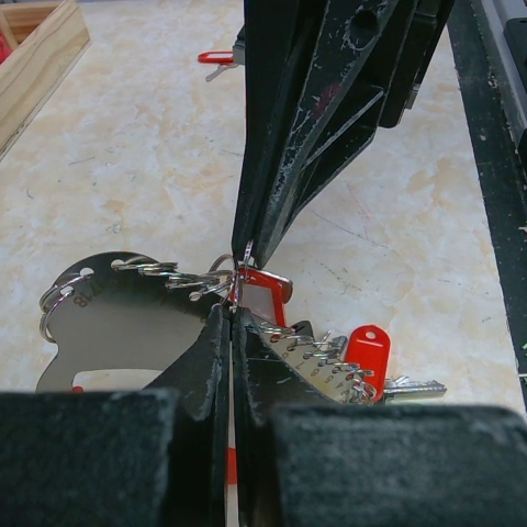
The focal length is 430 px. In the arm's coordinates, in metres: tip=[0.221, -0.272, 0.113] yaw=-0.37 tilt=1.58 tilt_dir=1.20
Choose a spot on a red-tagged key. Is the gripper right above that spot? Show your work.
Red-tagged key: at (370, 343)
Where the gripper would land: (233, 319)
Offset right in the picture ≈ 0.058 m
Offset up in the picture ≈ 0.035 m, ignoring height (the point only appears below the landing spot because of the viewpoint)
Picture right, in the arm's axes = (cos(yaw), sin(yaw)) = (cos(-0.37), sin(-0.37)) = (0.932, -0.362)
Picture up, in the arm's axes = (-sin(yaw), cos(yaw)) = (0.362, 0.932)
Move = offset right * picture right + offset up * picture up = 0.058 * (0.932, -0.362) + 0.035 * (0.362, 0.932) = (0.067, 0.012) m
Goal = tip + move = (0.221, -0.272) + (0.067, 0.012) = (0.288, -0.260) m
Length of the move = sqrt(0.067^2 + 0.012^2) = 0.068 m
Lined up (within 0.02 m)? 0.068 >= 0.02, so no
